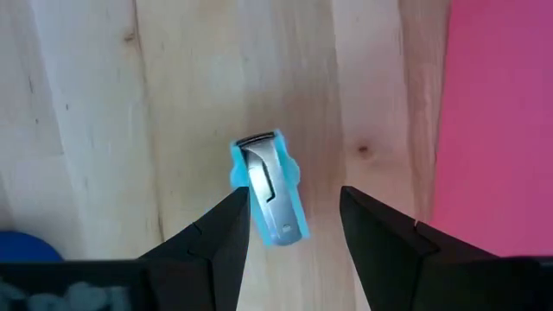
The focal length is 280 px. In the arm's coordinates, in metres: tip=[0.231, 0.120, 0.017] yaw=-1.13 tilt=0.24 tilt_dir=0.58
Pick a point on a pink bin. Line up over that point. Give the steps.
Pink bin: pixel (497, 130)
Going straight down, the gripper lands at: (299, 190)
Offset right in the picture ≈ 0.098 m
Offset up in the picture ≈ 0.028 m
Picture right, in the arm's axes = (cos(yaw), sin(yaw)) = (cos(-1.13), sin(-1.13)) = (0.427, -0.904)
Picture up, in the arm's axes = (-sin(yaw), cos(yaw)) = (0.904, 0.427)
Move = offset right × picture right + offset up × picture up = 0.098 × (0.427, -0.904) + 0.028 × (0.904, 0.427) = (0.067, -0.077) m
Target = tip + move = (0.231, 0.120) + (0.067, -0.077) = (0.298, 0.043) m
Distance to move = √(0.067² + (-0.077)²) = 0.102 m
Already lined up (within 0.02 m)? 0.102 ≥ 0.02, so no
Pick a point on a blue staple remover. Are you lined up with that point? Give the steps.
Blue staple remover: pixel (267, 190)
Going straight down, the gripper lands at: (299, 190)
Offset right in the picture ≈ -0.014 m
Offset up in the picture ≈ 0.000 m
Picture right, in the arm's axes = (cos(yaw), sin(yaw)) = (cos(-1.13), sin(-1.13)) = (0.427, -0.904)
Picture up, in the arm's axes = (-sin(yaw), cos(yaw)) = (0.904, 0.427)
Move = offset right × picture right + offset up × picture up = -0.014 × (0.427, -0.904) + 0.000 × (0.904, 0.427) = (-0.006, 0.013) m
Target = tip + move = (0.231, 0.120) + (-0.006, 0.013) = (0.225, 0.133) m
Distance to move = √((-0.006)² + 0.013²) = 0.014 m
Lined up (within 0.02 m)? 0.014 < 0.02, so yes
